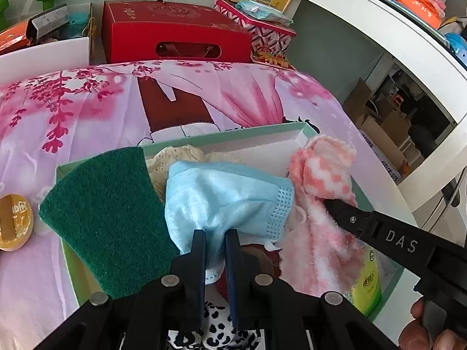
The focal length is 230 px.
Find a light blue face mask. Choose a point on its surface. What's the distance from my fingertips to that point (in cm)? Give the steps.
Where the fingertips would meet: at (211, 237), depth: about 13.1 cm
Light blue face mask: at (216, 198), depth: about 12.2 cm
Forward = object depth - fingertip depth = 12.2 - 13.1 = -0.9 cm
Right of the fingertips: about 0.2 cm
Down from the fingertips: about -2.4 cm
Total distance = sqrt(forward^2 + right^2 + down^2) = sqrt((-0.9)^2 + 0.2^2 + (-2.4)^2) = 2.6 cm
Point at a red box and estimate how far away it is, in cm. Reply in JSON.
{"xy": [137, 30], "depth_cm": 34.8}
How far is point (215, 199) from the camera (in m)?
0.122
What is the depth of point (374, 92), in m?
1.353
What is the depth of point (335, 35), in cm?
88.1
